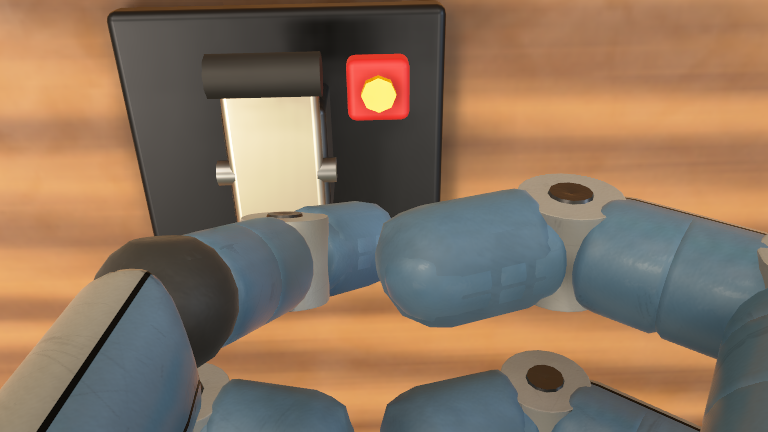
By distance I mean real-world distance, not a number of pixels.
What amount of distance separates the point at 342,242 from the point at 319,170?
12.6 centimetres

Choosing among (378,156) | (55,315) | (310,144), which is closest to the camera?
(310,144)

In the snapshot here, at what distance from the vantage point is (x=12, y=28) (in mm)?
267

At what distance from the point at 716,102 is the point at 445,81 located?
0.129 metres

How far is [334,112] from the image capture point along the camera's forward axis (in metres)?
0.273

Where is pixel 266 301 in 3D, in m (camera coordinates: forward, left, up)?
(0.093, 0.018, -0.013)

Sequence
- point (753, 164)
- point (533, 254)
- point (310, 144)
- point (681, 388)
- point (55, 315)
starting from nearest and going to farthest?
1. point (533, 254)
2. point (310, 144)
3. point (753, 164)
4. point (55, 315)
5. point (681, 388)

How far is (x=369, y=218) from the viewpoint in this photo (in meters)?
0.126

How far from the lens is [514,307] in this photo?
0.092 metres

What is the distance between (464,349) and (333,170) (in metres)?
0.165

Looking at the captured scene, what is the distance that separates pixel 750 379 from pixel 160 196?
269 mm

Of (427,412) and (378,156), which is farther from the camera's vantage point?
(378,156)

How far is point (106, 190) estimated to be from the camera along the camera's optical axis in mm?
304

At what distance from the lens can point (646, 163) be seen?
0.307 metres

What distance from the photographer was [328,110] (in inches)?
10.02

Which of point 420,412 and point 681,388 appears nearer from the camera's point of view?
point 420,412

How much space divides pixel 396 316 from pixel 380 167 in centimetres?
9.8

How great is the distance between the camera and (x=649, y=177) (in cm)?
31.0

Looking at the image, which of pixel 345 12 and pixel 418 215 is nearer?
pixel 418 215

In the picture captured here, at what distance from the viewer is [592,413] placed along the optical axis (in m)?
0.104

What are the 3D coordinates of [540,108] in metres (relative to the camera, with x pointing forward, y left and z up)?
(0.292, -0.073, 0.050)

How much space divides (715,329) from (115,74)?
268mm

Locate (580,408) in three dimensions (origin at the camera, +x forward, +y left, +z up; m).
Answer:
(0.105, -0.033, -0.032)
